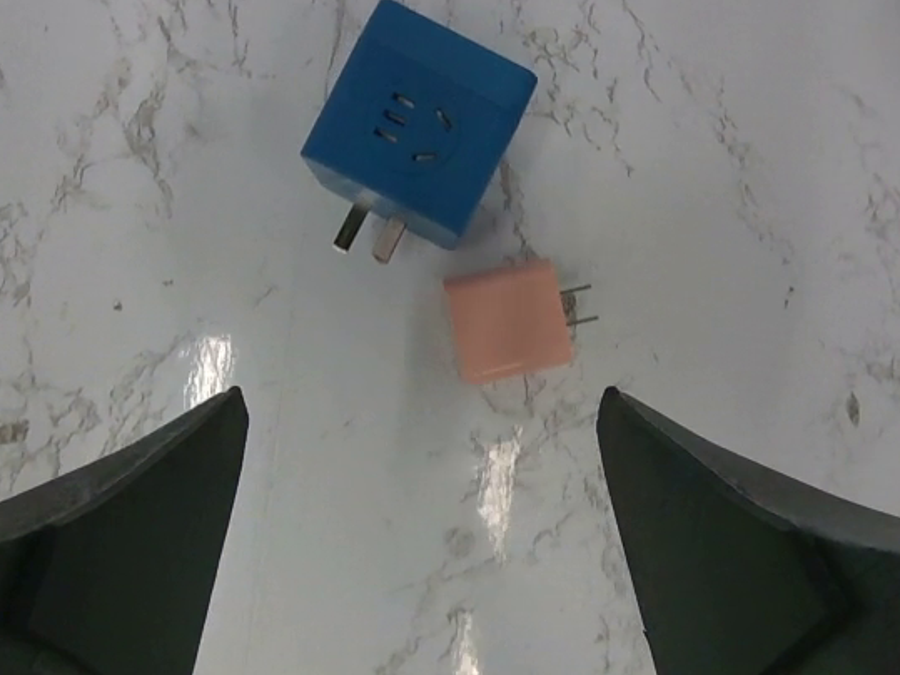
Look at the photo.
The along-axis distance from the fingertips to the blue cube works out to 0.103 metres.
